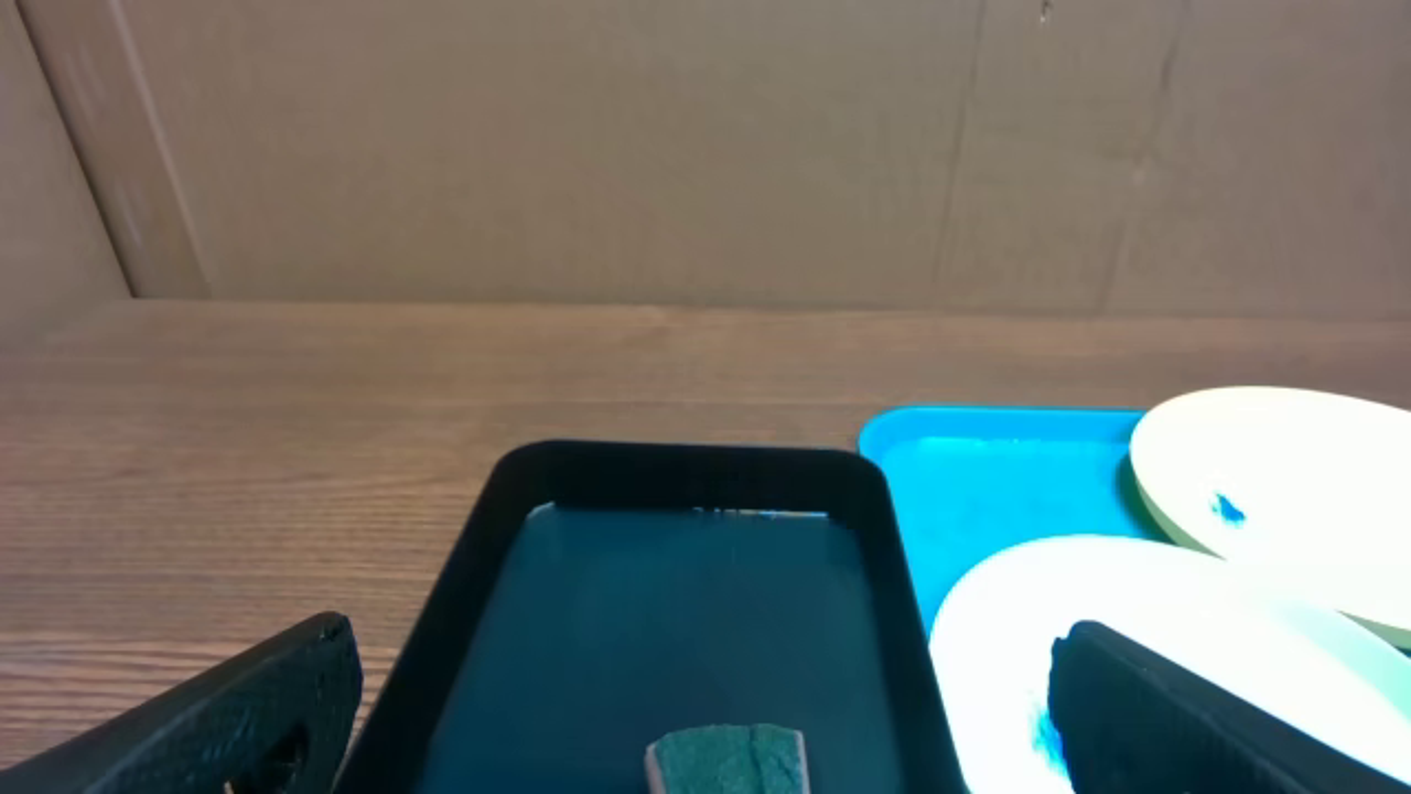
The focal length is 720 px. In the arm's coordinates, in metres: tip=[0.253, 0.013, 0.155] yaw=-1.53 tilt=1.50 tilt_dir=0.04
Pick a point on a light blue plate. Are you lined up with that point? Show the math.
Light blue plate: pixel (995, 640)
Going straight down, the gripper lands: below the picture
Error right in the picture ≈ 0.119 m
Error up in the picture ≈ 0.136 m
Picture right, in the arm's axes = (cos(yaw), sin(yaw)) = (cos(-1.53), sin(-1.53)) = (0.041, -0.999)
Picture up, in the arm's axes = (-sin(yaw), cos(yaw)) = (0.999, 0.041)
Move = error right × picture right + error up × picture up = 0.119 × (0.041, -0.999) + 0.136 × (0.999, 0.041) = (0.141, -0.113) m
Target = tip + move = (0.253, 0.013) + (0.141, -0.113) = (0.394, -0.100) m
Length of the move = √(0.141² + (-0.113)²) = 0.181 m
Lined up (within 0.02 m)? 0.181 ≥ 0.02, so no
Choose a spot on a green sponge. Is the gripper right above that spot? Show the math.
Green sponge: pixel (728, 759)
Going straight down, the gripper lands: below the picture
Error right in the picture ≈ 0.009 m
Error up in the picture ≈ 0.074 m
Picture right, in the arm's axes = (cos(yaw), sin(yaw)) = (cos(-1.53), sin(-1.53)) = (0.041, -0.999)
Picture up, in the arm's axes = (-sin(yaw), cos(yaw)) = (0.999, 0.041)
Move = error right × picture right + error up × picture up = 0.009 × (0.041, -0.999) + 0.074 × (0.999, 0.041) = (0.074, -0.006) m
Target = tip + move = (0.253, 0.013) + (0.074, -0.006) = (0.327, 0.007) m
Length of the move = √(0.074² + (-0.006)²) = 0.074 m
Lined up (within 0.02 m)? 0.074 ≥ 0.02, so no
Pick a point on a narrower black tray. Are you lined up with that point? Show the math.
Narrower black tray: pixel (508, 550)
Going straight down, the gripper lands: below the picture
Error right in the picture ≈ -0.093 m
Error up in the picture ≈ 0.196 m
Picture right, in the arm's axes = (cos(yaw), sin(yaw)) = (cos(-1.53), sin(-1.53)) = (0.041, -0.999)
Picture up, in the arm's axes = (-sin(yaw), cos(yaw)) = (0.999, 0.041)
Move = error right × picture right + error up × picture up = -0.093 × (0.041, -0.999) + 0.196 × (0.999, 0.041) = (0.192, 0.101) m
Target = tip + move = (0.253, 0.013) + (0.192, 0.101) = (0.445, 0.114) m
Length of the move = √(0.192² + 0.101²) = 0.217 m
Lined up (within 0.02 m)? 0.217 ≥ 0.02, so no
